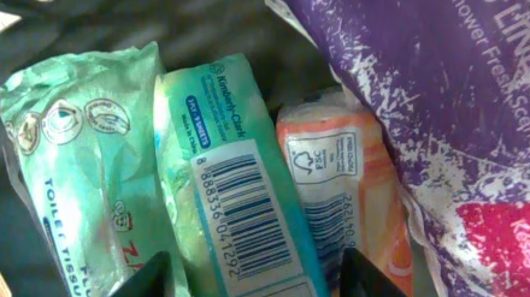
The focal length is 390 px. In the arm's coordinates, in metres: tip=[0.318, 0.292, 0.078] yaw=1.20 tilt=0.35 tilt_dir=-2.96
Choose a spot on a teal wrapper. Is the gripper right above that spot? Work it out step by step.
Teal wrapper: pixel (257, 283)
Spot straight below the gripper: (256, 271)
Error right in the picture ≈ 0.001 m
Error up in the picture ≈ 0.003 m
Picture right, in the arm's axes = (cos(yaw), sin(yaw)) = (cos(1.20), sin(1.20)) = (0.362, 0.932)
Picture up, in the arm's axes = (-sin(yaw), cos(yaw)) = (-0.932, 0.362)
Move = error right × picture right + error up × picture up = 0.001 × (0.362, 0.932) + 0.003 × (-0.932, 0.362) = (-0.002, 0.002) m
Target = tip + move = (0.318, 0.292) + (-0.002, 0.002) = (0.316, 0.294) m
Length of the move = √((-0.002)² + 0.002²) = 0.003 m
Lined up (within 0.02 m)? 0.003 < 0.02, so yes
